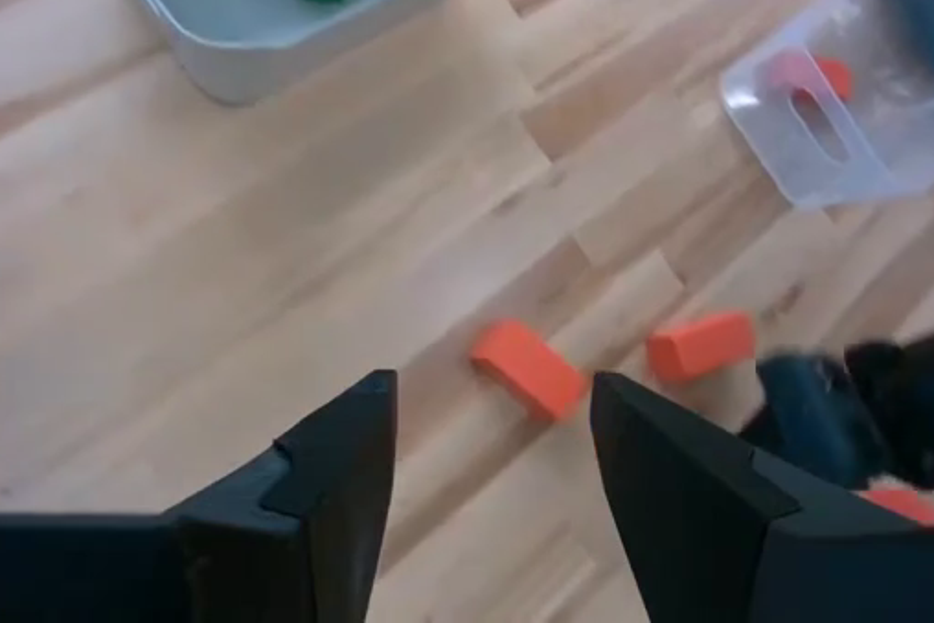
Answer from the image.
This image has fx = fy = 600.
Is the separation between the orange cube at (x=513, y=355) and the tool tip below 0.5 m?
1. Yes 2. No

1

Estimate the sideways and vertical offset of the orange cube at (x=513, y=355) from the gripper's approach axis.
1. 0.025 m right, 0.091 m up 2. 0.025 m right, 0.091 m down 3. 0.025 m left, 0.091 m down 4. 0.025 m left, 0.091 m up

2

